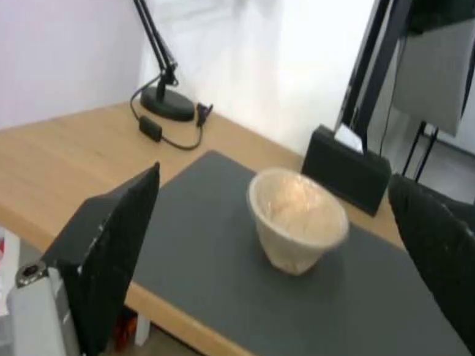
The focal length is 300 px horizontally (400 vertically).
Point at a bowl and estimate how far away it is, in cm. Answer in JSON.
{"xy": [297, 219], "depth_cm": 50.8}
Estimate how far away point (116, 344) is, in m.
1.152
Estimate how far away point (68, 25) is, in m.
0.885
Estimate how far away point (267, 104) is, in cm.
92.6
